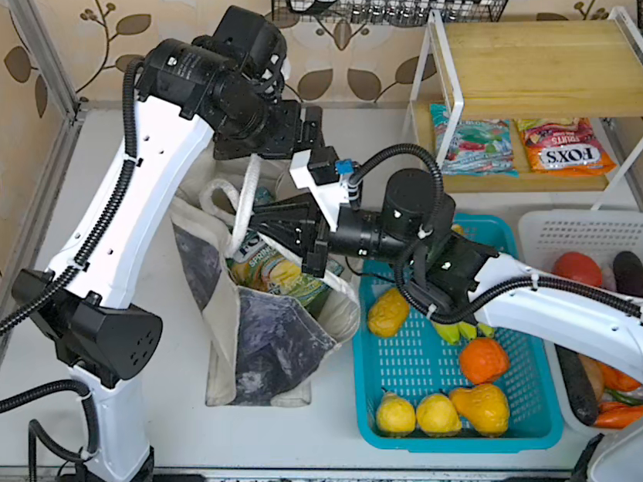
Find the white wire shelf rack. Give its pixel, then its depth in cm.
(505, 99), 77.6 cm
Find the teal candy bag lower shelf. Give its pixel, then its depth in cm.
(477, 148), 90.2 cm
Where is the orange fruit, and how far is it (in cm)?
(484, 361), 82.1 cm
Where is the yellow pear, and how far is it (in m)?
(486, 406), 0.781 m
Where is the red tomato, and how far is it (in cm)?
(577, 264), 93.6 cm
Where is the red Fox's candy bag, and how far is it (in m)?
(553, 145), 0.914 m
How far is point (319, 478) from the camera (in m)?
0.781
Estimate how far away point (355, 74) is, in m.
1.200
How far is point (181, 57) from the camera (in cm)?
50.6
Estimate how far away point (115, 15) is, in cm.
108.9
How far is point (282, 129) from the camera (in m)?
0.659
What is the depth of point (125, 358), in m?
0.503
